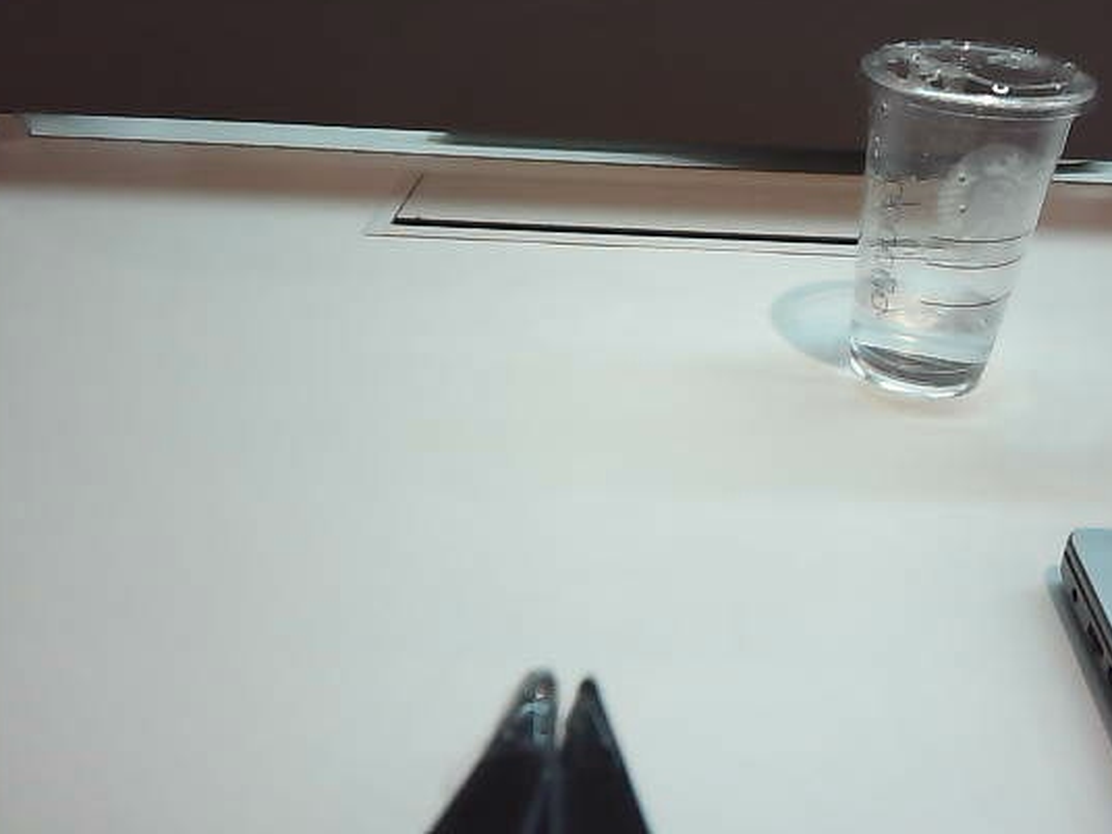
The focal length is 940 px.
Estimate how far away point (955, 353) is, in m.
0.436
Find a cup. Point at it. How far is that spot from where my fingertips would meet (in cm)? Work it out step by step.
Where the fingertips would meet: at (564, 716), depth ≈ 9.5 cm
Cup: at (967, 117), depth ≈ 36.9 cm
Forward = object depth − fingertip depth = 36.9 − 9.5 = 27.4 cm
Right of the fingertips ≈ 13.1 cm
Down from the fingertips ≈ -12.4 cm
Total distance = √(forward² + right² + down²) = √(27.4² + 13.1² + (-12.4)²) = 32.8 cm
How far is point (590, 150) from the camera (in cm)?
72.2
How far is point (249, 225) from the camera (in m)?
0.591
